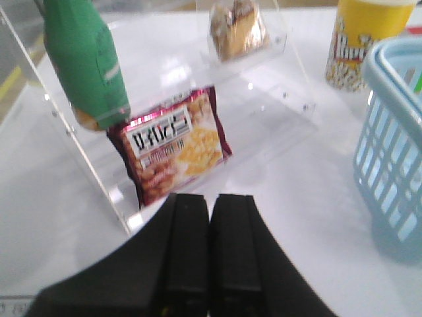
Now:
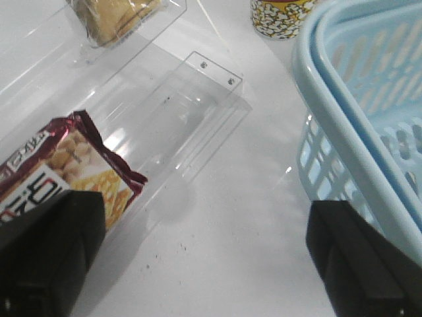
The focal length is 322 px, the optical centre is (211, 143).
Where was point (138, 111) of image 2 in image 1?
[230, 117]
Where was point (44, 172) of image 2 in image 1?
[183, 111]
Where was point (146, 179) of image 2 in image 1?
[231, 154]
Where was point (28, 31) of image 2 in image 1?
[161, 60]
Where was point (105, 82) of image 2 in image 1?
hidden
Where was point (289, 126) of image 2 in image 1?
[348, 145]
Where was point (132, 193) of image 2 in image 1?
[222, 157]
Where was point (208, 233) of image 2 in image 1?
[273, 201]
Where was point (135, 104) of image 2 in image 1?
[229, 112]
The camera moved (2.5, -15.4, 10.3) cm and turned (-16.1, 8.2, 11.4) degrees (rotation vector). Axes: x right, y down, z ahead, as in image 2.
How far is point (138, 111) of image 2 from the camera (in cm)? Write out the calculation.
In image 1: (230, 117)
Lens distortion: small
Corrected for the turn = (230, 117) rotated by (16.1, -8.2, -11.4) degrees = (168, 23)
Parallax in y = 23 - 111 = -88 px
Pixels from centre = 23 - 143 = -120 px
Depth = (focal length × move down - pixels from centre × move ahead) / parallax = (322 × (-15.4) - (-120) × 10.3) / (-88) = (-4958.8 - (-1236)) / (-88) = -3722.8 / (-88) = 42.3 cm
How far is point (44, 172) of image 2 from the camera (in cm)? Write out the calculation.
In image 1: (183, 111)
Lens distortion: small
Corrected for the turn = (183, 111) rotated by (16.1, -8.2, -11.4) degrees = (116, 25)
Parallax in y = 25 - 172 = -147 px
Pixels from centre = 25 - 143 = -118 px
Depth = (focal length × move down - pixels from centre × move ahead) / parallax = (322 × (-15.4) - (-118) × 10.3) / (-147) = (-4958.8 - (-1215.4)) / (-147) = -3743.4 / (-147) = 25.5 cm
